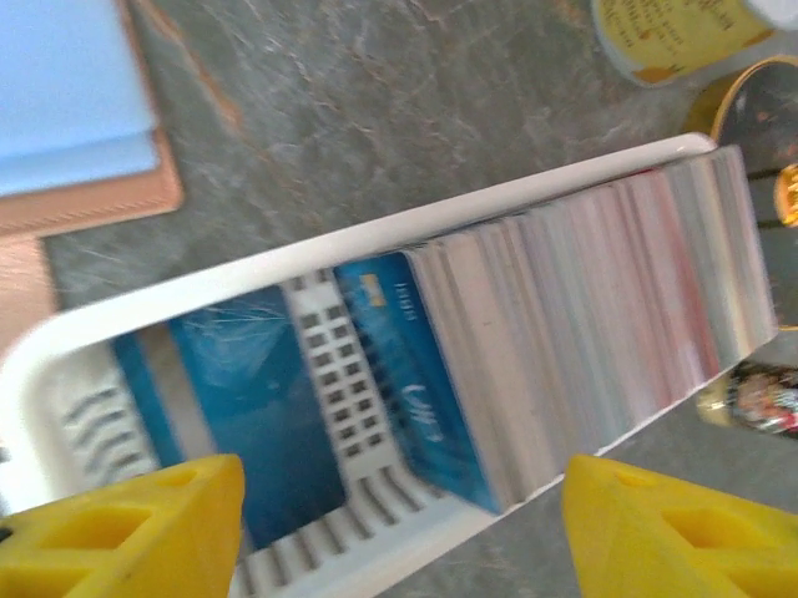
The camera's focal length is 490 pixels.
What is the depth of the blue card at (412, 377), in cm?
16.5
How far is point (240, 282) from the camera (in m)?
0.132
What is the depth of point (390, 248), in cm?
14.8
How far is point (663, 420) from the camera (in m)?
0.261
